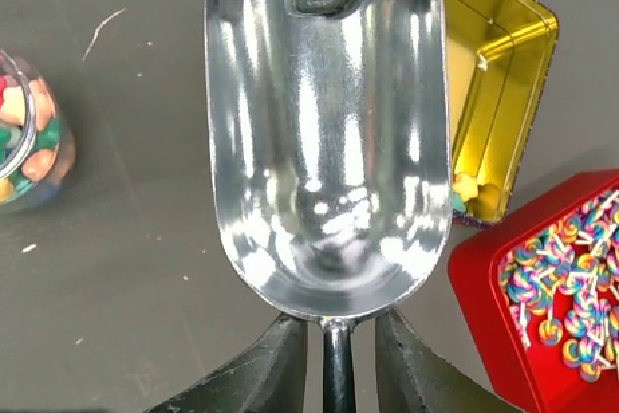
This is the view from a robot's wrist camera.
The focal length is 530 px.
**Question:** How far would my fingertips travel in a straight line to get to the gold tin near (503, 35) in centimeters? Answer in JSON.
**Answer:** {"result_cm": 35.4}

**Question:** If the gripper moves 5 cm in the direction it points, is it still short of the red tray near (532, 377), or not? Answer in JSON.
**Answer:** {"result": true}

**Question:** how far the silver scoop near (330, 102) from gripper fingers
In centimeters, please. Answer in JSON.
**Answer:** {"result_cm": 5.9}

